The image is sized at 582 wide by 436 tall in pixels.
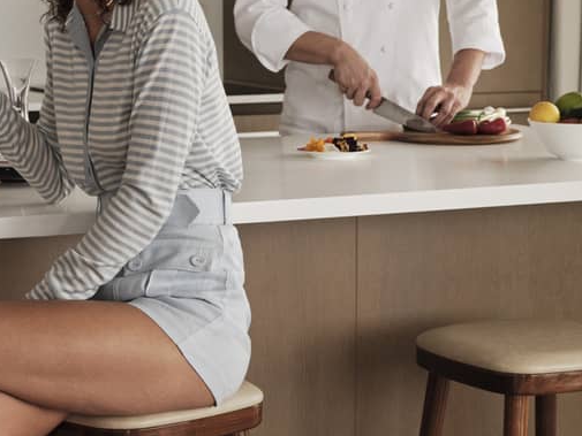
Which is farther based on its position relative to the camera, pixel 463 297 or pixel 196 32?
pixel 463 297

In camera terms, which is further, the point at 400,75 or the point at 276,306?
the point at 400,75

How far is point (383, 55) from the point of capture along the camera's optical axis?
3999 mm

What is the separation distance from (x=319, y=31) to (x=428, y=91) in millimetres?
525

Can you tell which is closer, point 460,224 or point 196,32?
point 196,32

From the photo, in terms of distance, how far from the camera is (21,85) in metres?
2.86

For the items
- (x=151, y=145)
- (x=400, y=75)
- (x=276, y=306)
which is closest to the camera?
(x=151, y=145)

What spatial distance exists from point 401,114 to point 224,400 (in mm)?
1447

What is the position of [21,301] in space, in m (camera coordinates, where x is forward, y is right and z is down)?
(2.37, -0.38, 0.12)

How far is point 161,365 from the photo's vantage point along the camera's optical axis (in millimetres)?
2351

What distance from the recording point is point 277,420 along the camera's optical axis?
9.97ft

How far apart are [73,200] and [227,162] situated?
0.30 m

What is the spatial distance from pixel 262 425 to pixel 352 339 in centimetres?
22

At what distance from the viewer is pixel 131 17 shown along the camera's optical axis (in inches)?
95.2

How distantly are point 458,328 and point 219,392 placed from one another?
0.64 metres

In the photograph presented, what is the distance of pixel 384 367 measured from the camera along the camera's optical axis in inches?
123

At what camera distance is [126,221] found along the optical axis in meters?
2.36

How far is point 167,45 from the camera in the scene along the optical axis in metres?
2.37

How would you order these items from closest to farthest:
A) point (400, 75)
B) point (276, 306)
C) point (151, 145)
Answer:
point (151, 145)
point (276, 306)
point (400, 75)

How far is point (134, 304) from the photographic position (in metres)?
2.42

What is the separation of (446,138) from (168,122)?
1.14 meters

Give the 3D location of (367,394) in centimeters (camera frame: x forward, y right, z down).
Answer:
(313, 14, 32)

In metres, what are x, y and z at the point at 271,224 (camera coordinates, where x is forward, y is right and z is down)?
(2.98, -0.03, 0.01)
